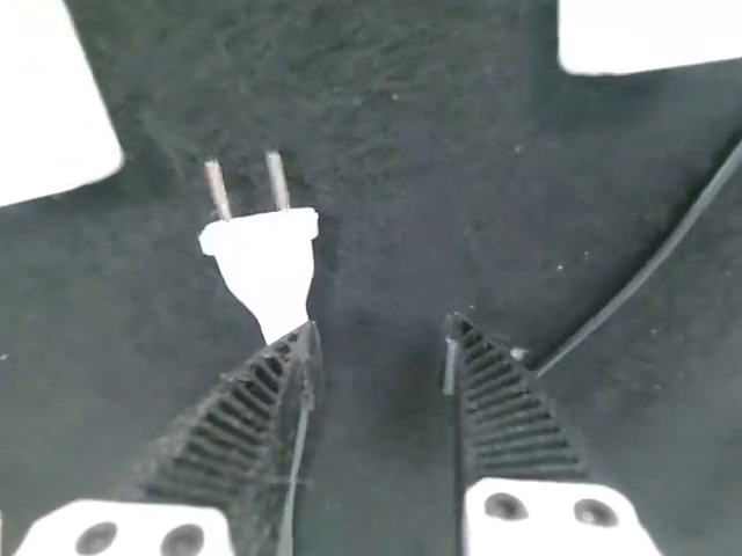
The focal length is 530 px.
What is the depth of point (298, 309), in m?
0.13
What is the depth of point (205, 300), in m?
0.13
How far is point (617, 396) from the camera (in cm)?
15.4
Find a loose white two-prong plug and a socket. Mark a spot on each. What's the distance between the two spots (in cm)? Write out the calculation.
Loose white two-prong plug: pixel (264, 261), depth ≈ 12.3 cm
Socket: pixel (46, 104), depth ≈ 9.8 cm
Offset across the image ≈ 4.6 cm
Depth offset = 12.3 - 9.8 = 2.5 cm
Total distance = √(offset across the image² + depth offset²) = √(4.6² + 2.5²) = 5.2 cm
